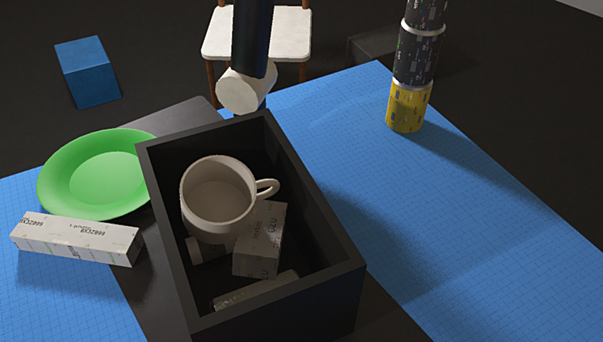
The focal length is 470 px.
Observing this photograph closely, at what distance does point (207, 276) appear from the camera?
69.4 cm

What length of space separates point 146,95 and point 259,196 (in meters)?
1.98

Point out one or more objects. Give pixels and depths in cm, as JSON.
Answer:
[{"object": "mug", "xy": [220, 198], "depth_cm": 63.4}, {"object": "can", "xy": [407, 107], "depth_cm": 87.3}, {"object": "box", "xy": [261, 241], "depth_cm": 61.4}]

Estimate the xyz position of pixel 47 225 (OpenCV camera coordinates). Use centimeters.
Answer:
(-38.8, 8.3, 71.5)

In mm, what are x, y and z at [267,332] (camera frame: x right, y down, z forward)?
(-38, 182, 528)

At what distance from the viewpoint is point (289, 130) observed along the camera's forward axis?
92.7cm

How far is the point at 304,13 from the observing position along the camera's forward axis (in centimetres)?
208.4

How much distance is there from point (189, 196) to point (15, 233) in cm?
29.7

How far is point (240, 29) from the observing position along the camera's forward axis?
27.16 inches

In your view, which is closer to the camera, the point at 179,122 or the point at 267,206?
the point at 267,206

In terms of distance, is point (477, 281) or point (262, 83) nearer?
point (477, 281)

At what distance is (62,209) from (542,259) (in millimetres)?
768

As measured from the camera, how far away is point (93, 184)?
2.682 feet

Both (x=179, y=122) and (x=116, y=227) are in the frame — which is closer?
(x=116, y=227)

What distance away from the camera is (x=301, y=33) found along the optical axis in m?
1.97

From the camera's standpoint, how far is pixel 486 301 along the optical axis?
67.5cm

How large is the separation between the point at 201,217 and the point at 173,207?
147mm

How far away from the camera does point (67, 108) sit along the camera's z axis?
7.650 ft
